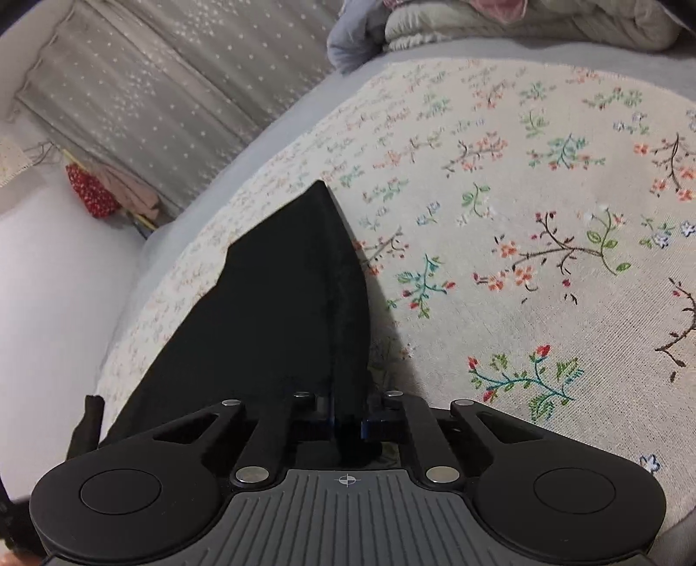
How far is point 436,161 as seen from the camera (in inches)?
8.53

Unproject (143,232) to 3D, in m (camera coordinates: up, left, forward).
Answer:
(0.554, 1.636, 2.173)

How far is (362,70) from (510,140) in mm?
757

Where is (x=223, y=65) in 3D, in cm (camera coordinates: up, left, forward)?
(159.1, 85.3, 164.3)

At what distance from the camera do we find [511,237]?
13.9 centimetres

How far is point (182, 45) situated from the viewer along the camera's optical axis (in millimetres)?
1451

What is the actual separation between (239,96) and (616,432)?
2.422 metres

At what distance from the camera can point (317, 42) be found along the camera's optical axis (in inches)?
66.25

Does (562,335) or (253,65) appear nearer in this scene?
(562,335)

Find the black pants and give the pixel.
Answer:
[278,314]

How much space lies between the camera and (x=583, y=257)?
108 mm

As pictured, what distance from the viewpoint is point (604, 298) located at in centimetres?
9.4

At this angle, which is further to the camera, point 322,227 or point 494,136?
point 322,227

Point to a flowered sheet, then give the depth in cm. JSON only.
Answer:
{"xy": [543, 227], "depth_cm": 12.9}

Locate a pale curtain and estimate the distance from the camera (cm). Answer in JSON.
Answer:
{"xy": [165, 87], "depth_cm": 160.7}

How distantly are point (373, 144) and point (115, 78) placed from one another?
2.455 meters

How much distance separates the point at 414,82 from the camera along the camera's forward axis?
0.367 meters

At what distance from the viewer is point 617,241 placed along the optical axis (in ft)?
0.325

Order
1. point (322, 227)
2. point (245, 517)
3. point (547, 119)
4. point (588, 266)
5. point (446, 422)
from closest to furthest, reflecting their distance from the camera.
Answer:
1. point (245, 517)
2. point (446, 422)
3. point (588, 266)
4. point (547, 119)
5. point (322, 227)

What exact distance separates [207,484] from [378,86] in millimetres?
583
